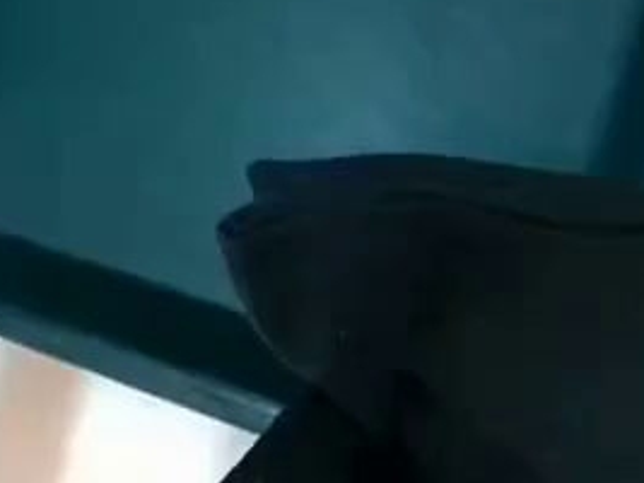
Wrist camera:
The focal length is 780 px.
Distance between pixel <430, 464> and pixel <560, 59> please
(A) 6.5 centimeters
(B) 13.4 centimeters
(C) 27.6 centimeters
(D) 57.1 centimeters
B
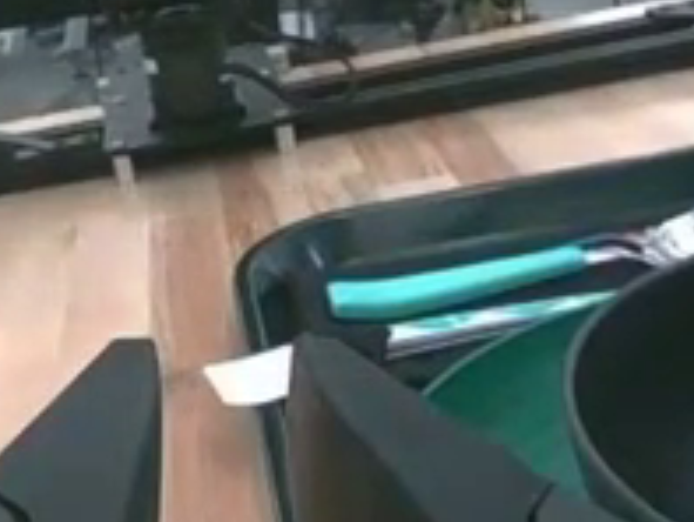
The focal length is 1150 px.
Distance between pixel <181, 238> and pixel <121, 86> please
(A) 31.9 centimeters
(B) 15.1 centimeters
B
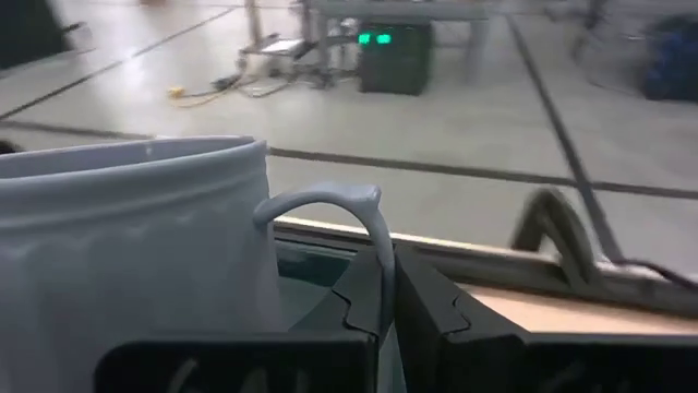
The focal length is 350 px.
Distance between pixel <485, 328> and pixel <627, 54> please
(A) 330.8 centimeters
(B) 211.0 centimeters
A
